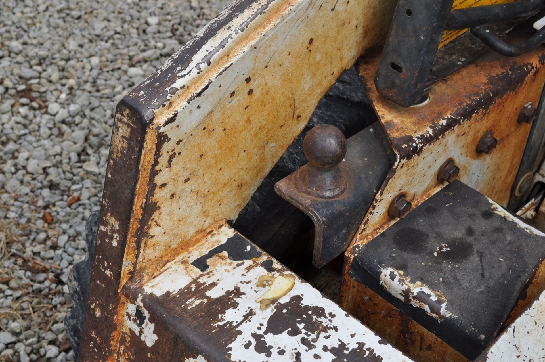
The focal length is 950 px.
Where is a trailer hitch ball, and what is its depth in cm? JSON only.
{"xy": [323, 163], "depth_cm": 103.2}
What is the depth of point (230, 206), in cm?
109.8
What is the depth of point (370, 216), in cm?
109.0
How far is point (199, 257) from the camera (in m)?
1.04
